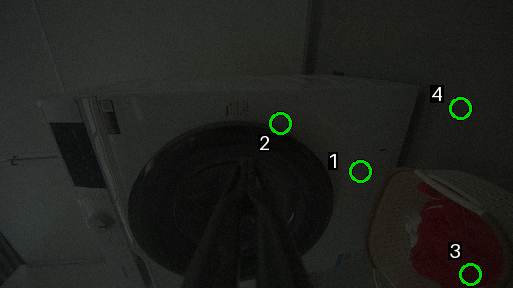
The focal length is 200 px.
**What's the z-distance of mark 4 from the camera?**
The z-distance from the camera to mark 4 is 15.3 inches.

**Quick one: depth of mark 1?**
Looking through the camera, mark 1 is about 20.2 inches away.

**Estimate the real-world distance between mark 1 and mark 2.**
As the crow flies, mark 1 to mark 2 is 10.2 inches.

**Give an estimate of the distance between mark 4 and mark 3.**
A straight line from mark 4 to mark 3 would be 12.7 inches long.

